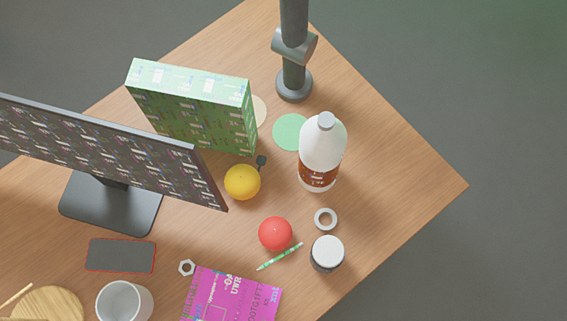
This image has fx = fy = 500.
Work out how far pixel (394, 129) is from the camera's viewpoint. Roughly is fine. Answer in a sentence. I'd say 117cm.
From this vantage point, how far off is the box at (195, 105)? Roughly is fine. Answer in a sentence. It's 93cm away.
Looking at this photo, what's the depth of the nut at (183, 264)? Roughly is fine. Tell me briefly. Maybe 106cm.
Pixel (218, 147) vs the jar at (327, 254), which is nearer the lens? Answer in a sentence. That's the jar at (327, 254).
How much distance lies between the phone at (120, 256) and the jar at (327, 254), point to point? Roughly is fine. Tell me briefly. Approximately 45cm.
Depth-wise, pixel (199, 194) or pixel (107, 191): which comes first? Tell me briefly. Looks like pixel (199, 194).
